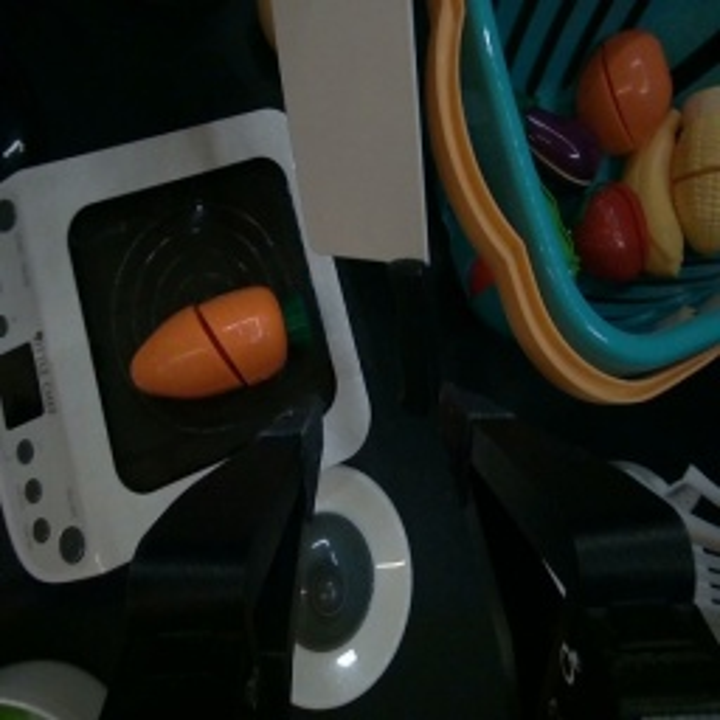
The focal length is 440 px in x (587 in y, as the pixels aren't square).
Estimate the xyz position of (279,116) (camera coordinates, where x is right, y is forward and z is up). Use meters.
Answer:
(-0.048, 0.261, 0.113)

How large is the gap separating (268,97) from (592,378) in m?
0.227

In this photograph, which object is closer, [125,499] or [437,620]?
[125,499]

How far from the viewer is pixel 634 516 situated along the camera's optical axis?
0.246ft

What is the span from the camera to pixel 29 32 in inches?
10.07

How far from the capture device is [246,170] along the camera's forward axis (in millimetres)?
254

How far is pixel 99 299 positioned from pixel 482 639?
26.4 centimetres

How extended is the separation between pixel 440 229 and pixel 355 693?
0.221 m

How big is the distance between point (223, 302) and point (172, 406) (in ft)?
0.172

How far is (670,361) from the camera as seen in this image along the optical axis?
193mm

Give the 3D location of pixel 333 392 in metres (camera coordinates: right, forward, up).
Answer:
(-0.015, 0.254, -0.010)

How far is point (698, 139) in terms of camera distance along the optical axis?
305 mm

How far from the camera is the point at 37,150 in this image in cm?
24.7

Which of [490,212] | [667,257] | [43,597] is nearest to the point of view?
[490,212]

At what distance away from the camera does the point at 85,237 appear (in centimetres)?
23.1

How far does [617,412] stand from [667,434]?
44mm

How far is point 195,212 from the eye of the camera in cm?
24.7

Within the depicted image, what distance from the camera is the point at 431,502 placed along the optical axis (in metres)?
0.275

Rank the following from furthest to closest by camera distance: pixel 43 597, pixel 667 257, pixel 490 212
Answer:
pixel 667 257 > pixel 43 597 > pixel 490 212

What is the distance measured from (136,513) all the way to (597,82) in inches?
14.19

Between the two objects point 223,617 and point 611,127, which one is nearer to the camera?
point 223,617

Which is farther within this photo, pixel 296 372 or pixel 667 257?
pixel 667 257

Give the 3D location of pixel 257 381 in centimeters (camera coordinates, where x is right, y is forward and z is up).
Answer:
(-5.2, 22.4, -0.4)
